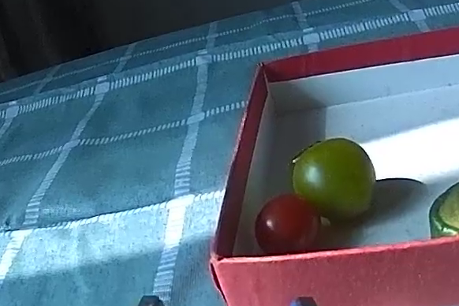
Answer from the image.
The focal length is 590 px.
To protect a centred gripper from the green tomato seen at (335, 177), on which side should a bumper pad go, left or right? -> Right.
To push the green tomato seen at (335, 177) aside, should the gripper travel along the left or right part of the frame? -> Right.
